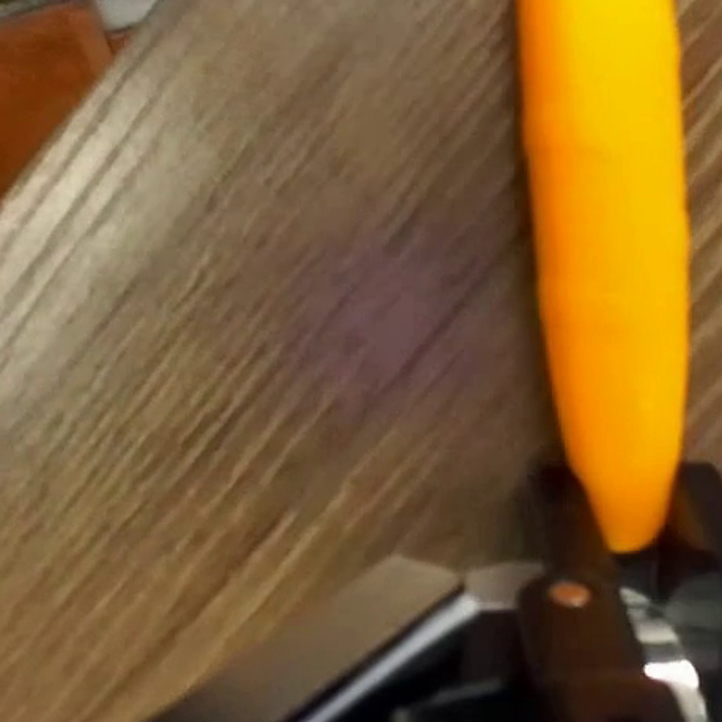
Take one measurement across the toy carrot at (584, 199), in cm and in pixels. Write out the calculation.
Physical size ≈ 2.1 cm
Edge pixels: (529, 202), (686, 194)
Size in the image = √((686 − 529)² + (202 − 194)²) = 157 px
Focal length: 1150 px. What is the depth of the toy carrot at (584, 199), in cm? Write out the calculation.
Depth = focal length × physical size ÷ size in the image = 1150 × 2.1 ÷ 157 = 15.4 cm
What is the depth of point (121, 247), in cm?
16.1
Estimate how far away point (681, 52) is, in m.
0.166
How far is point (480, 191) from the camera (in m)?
0.166
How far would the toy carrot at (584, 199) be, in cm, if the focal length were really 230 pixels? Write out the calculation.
Depth = focal length × physical size ÷ size in the image = 230 × 2.1 ÷ 157 = 3.1 cm
